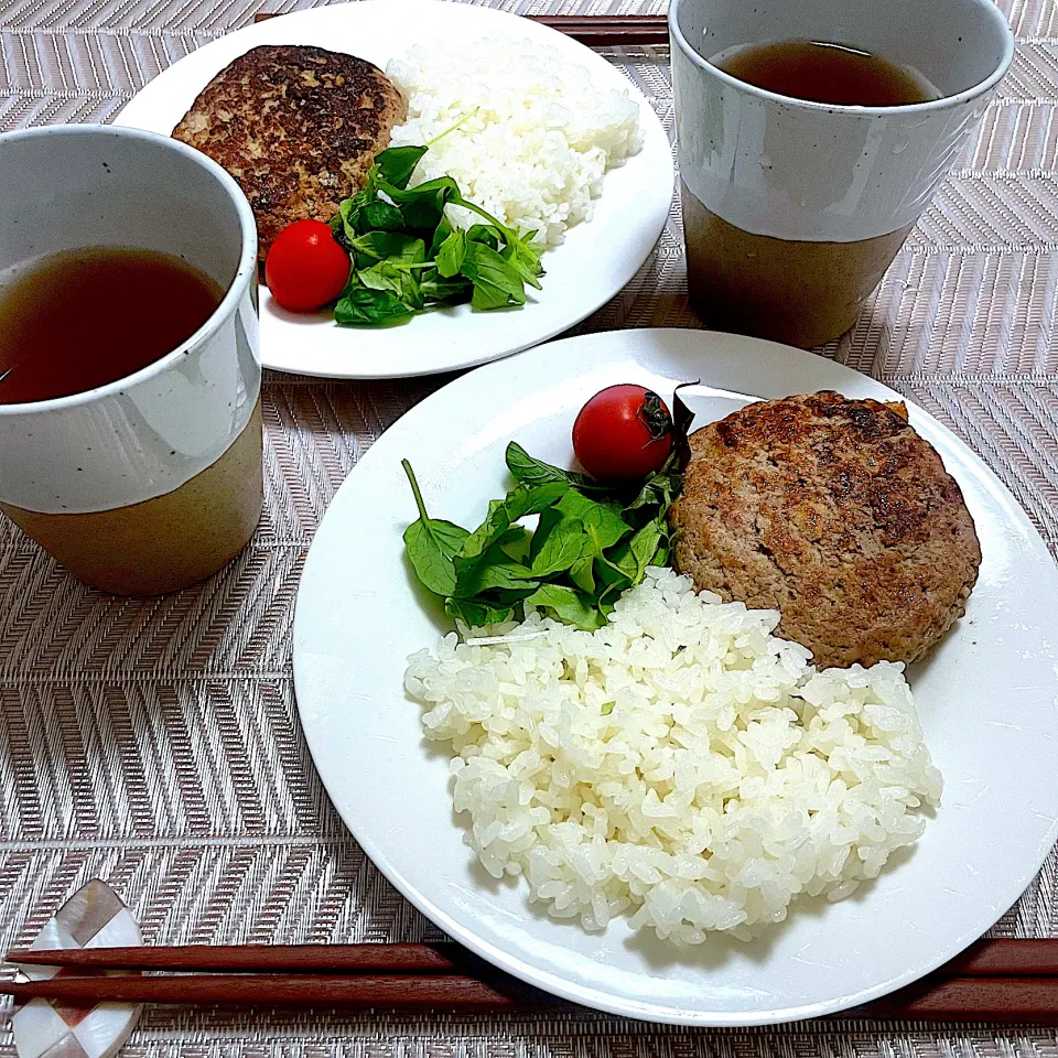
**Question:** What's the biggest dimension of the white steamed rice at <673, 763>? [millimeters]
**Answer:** around 133 millimeters

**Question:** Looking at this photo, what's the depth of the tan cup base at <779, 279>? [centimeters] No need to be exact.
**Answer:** Somewhere near 48 centimeters.

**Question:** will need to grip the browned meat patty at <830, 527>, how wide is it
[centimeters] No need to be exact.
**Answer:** Probably around 9 centimeters.

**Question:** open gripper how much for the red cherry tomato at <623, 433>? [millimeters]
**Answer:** Something like 28 millimeters.

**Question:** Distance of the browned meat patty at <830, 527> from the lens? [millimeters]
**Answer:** Around 413 millimeters.

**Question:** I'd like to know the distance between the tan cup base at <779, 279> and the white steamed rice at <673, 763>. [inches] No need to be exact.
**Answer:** Looks like 7 inches.

